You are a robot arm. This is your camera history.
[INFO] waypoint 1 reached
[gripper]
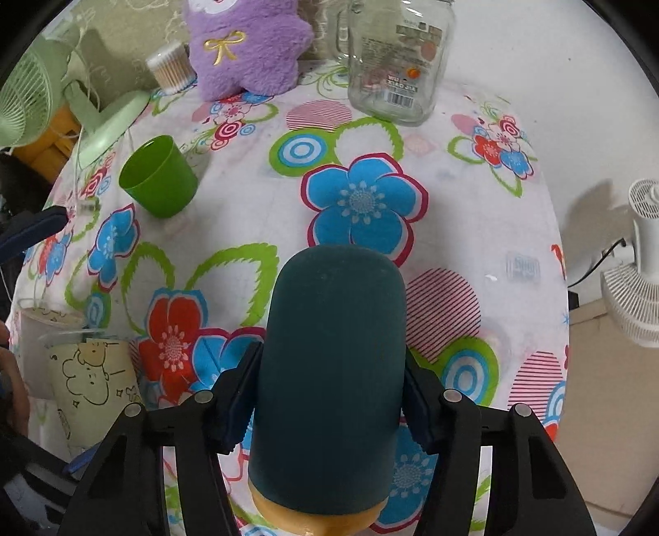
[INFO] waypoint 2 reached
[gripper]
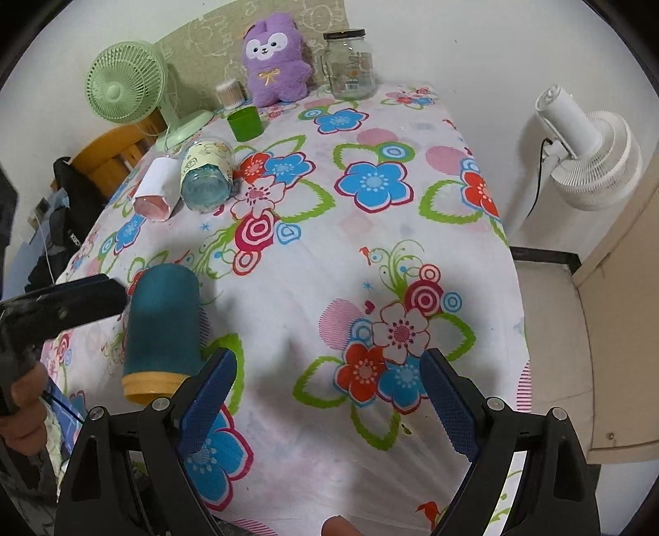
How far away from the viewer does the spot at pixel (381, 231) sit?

21.4 centimeters.

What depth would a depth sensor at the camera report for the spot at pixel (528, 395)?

12.5 centimeters.

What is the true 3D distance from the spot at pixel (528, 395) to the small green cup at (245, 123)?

47.7 centimeters.

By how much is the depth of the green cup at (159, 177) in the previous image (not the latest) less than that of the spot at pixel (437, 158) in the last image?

12.2 centimeters.

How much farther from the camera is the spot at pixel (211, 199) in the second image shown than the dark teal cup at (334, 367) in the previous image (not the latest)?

18.7 centimeters.

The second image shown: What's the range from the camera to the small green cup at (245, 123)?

33.0 centimeters.

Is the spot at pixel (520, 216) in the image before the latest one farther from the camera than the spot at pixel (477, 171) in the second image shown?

Nope.

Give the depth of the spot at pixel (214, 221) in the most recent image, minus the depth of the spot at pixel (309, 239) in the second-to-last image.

10.8 centimeters.

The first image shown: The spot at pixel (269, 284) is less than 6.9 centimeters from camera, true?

Nope.

